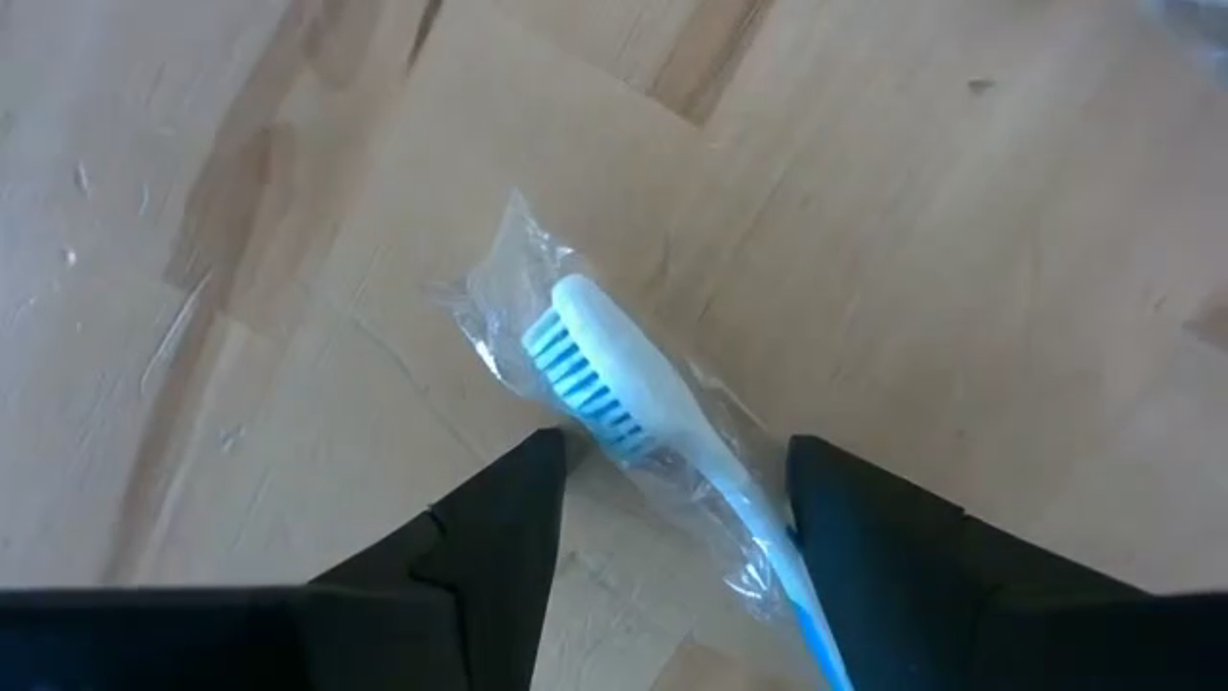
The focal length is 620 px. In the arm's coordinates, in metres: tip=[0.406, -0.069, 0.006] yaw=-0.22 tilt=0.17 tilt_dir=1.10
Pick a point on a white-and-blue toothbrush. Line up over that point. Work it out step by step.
White-and-blue toothbrush: at (624, 392)
Going straight down, the gripper lands at: (676, 459)
Error right in the image ≈ -0.011 m
Error up in the image ≈ 0.015 m
Image right, in the arm's axes = (cos(yaw), sin(yaw)) = (cos(-0.22), sin(-0.22)) = (0.976, -0.218)
Image up, in the arm's axes = (-sin(yaw), cos(yaw)) = (0.218, 0.976)
Move = error right · image right + error up · image up = -0.011 · (0.976, -0.218) + 0.015 · (0.218, 0.976) = (-0.007, 0.017) m
Target = tip + move = (0.406, -0.069) + (-0.007, 0.017) = (0.399, -0.052) m
Distance to move = √((-0.007)² + 0.017²) = 0.018 m
Lined up already (within 0.02 m)? 0.018 < 0.02, so yes
